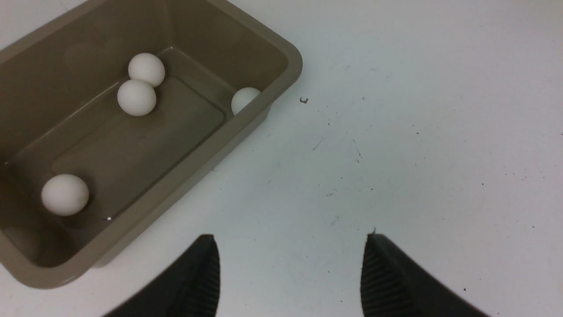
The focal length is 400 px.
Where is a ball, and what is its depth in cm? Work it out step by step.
Location: (65, 194)
Edges: (65, 174), (65, 215)
Apparent size = 215 - 174 = 41 px
Real size ≈ 3.9 cm
Depth = focal length * real size / apparent size = 400 * 3.9 / 41 = 38.0 cm
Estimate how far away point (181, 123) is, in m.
0.462
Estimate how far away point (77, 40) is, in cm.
41.1
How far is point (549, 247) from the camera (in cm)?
40.9
